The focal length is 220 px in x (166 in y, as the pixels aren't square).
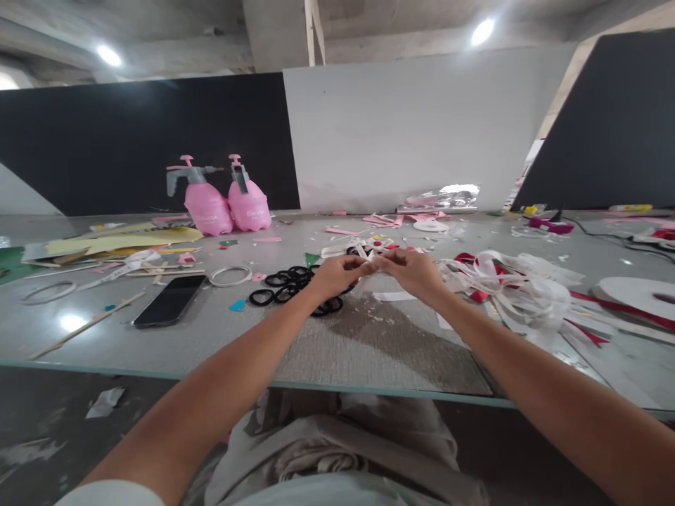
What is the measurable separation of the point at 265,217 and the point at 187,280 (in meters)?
0.421

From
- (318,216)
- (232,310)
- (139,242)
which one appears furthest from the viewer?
(318,216)

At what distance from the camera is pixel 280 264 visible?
0.558 meters

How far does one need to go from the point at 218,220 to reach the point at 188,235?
0.153m

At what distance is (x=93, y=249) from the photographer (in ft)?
2.154

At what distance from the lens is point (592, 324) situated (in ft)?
1.199

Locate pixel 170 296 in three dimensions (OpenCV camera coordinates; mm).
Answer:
(-332, 115, 422)

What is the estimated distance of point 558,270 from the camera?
462mm

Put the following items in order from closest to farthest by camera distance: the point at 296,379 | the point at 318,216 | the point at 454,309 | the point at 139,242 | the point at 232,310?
1. the point at 296,379
2. the point at 454,309
3. the point at 232,310
4. the point at 139,242
5. the point at 318,216

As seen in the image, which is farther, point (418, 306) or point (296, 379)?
point (418, 306)

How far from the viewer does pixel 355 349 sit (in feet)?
1.052

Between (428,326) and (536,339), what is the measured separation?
14.7 cm

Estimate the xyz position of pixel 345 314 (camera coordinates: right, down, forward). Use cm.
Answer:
(1.4, 14.1, 38.3)

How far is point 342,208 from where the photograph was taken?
993 mm

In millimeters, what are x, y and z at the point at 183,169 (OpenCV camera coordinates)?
(-464, -335, 635)

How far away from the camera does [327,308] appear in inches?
15.50

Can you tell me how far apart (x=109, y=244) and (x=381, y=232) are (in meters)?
0.918

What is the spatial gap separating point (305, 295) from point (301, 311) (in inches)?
1.15

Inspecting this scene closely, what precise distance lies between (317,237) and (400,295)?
384 millimetres

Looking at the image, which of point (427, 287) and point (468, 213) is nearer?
point (427, 287)

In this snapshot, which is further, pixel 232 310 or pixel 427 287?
pixel 232 310

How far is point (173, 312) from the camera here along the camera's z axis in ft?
1.288

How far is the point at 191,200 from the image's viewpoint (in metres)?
0.692
